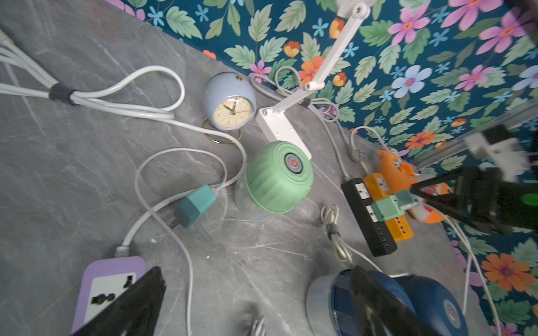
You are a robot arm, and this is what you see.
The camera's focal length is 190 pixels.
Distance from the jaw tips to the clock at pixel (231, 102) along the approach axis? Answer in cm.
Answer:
Around 24.3 centimeters to go.
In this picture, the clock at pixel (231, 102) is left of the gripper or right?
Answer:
Left, that's it.
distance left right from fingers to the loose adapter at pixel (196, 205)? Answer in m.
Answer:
0.078 meters to the left or so.
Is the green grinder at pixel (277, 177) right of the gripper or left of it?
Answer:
Pretty sure it's right.
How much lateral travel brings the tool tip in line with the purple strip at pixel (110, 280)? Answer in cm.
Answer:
Should be 13.8 centimeters to the left.
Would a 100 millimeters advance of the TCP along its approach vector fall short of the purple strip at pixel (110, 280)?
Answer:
no
